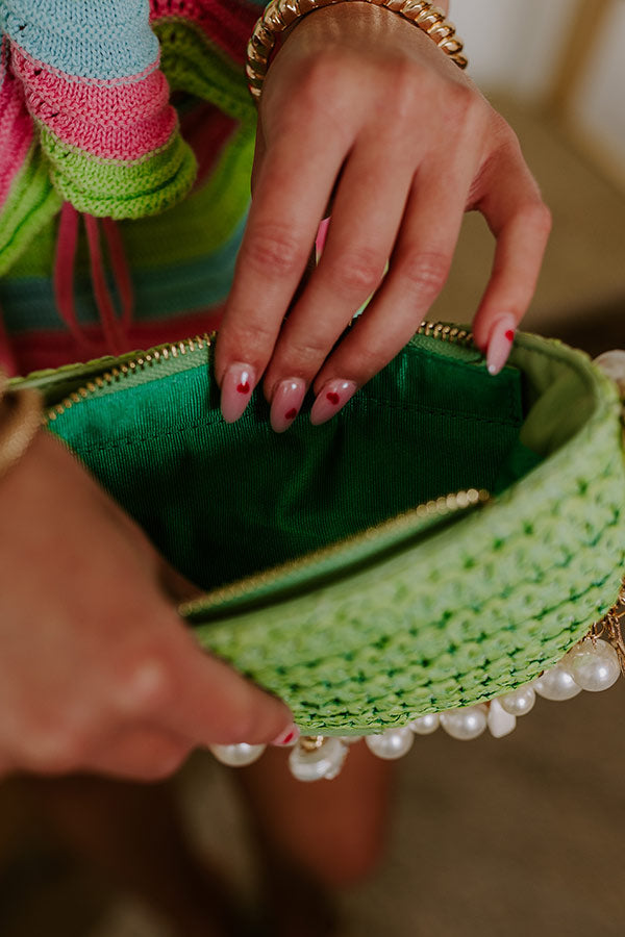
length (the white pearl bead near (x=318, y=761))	14 millimeters.
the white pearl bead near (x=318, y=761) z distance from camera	287 millimeters.
